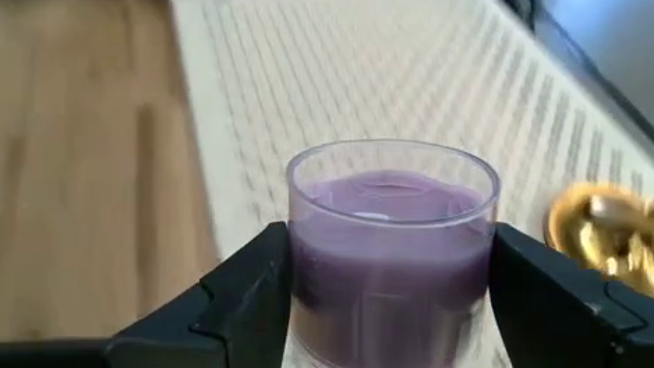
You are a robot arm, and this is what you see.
the purple candle jar seen at (389,259) depth from viewpoint: 8.9 centimeters.
pixel (116,35) range from camera: 51.5 centimeters.
depth to pixel (498,55): 28.5 centimeters.
pixel (207,170) camera distance: 21.2 centimeters.
farther-by pixel (161,290) vs pixel (267,89): 8.9 centimeters.
pixel (346,184) or pixel (202,321) in front: Pixel (202,321).
